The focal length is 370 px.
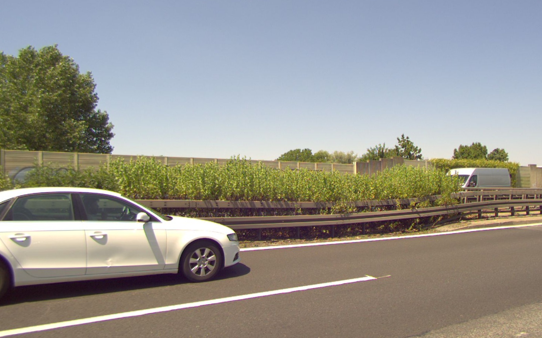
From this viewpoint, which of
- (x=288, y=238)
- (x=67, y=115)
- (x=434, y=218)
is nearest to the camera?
(x=288, y=238)

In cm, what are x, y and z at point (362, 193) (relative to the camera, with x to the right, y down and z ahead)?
(320, 82, 1252)

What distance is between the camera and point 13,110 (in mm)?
29653

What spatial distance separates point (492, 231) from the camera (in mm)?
11936

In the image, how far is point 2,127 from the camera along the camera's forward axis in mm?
30299

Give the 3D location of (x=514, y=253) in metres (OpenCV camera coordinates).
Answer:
(5.52, 1.85, 8.02)

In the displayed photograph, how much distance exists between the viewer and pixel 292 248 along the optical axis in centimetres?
862

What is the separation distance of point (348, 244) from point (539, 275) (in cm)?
414

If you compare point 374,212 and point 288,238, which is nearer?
point 288,238

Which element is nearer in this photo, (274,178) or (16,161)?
(274,178)

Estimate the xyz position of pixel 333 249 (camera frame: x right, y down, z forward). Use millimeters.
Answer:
(1474, 1827, 8485)

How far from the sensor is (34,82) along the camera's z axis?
102 ft

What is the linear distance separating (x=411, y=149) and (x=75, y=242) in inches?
2097

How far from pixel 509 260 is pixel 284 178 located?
5.99m

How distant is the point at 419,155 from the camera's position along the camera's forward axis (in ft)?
176

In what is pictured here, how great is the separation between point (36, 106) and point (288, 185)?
27.2 metres

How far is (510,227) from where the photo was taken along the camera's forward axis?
13.0 m

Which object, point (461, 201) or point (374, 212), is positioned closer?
point (374, 212)

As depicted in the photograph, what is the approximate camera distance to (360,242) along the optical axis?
31.2ft

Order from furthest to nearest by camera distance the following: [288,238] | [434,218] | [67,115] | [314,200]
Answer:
[67,115] → [434,218] → [314,200] → [288,238]

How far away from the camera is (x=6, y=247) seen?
189 inches

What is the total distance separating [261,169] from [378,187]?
450 centimetres

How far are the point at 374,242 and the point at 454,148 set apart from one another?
180 feet
